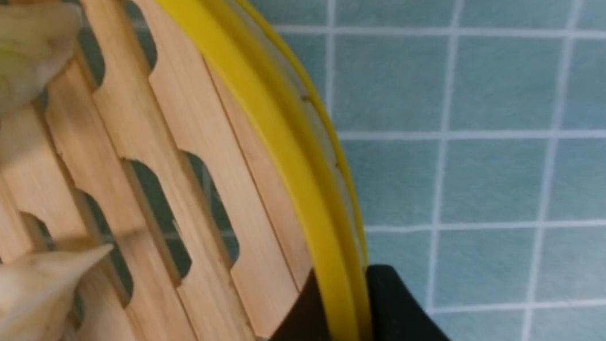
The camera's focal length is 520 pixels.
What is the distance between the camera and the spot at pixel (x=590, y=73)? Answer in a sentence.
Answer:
I'd say 0.202 m.
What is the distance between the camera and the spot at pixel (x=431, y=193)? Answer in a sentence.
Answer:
I'd say 0.210 m.
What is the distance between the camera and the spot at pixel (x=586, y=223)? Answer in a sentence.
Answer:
I'd say 0.219 m.
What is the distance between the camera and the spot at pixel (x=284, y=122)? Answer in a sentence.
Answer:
I'd say 0.071 m.
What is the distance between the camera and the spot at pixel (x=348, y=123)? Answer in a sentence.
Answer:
I'd say 0.200 m.
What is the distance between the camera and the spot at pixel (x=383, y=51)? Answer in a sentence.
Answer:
I'd say 0.193 m.
